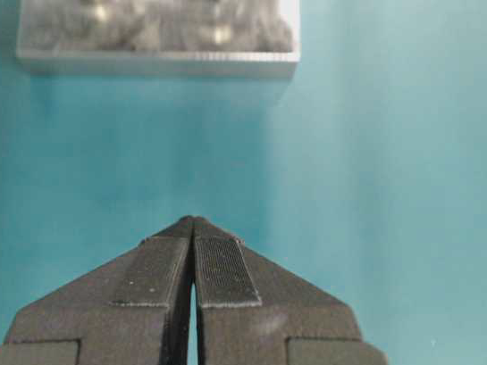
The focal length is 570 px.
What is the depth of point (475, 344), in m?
0.29
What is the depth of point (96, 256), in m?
0.30
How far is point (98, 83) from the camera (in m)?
0.32
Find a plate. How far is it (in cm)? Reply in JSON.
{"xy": [159, 62], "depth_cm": 30.7}
